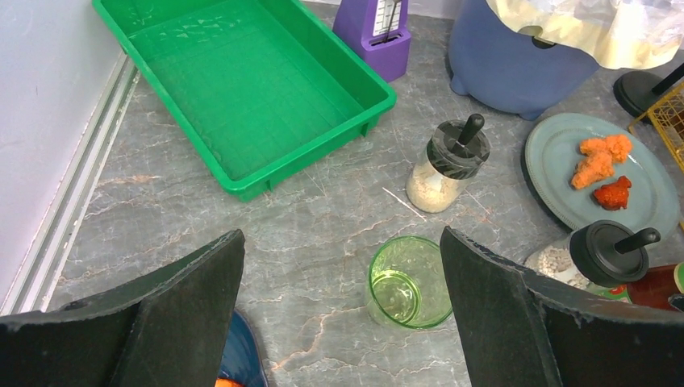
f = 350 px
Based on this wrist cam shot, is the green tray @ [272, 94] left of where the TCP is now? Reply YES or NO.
YES
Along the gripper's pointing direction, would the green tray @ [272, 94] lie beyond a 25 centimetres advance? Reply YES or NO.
YES
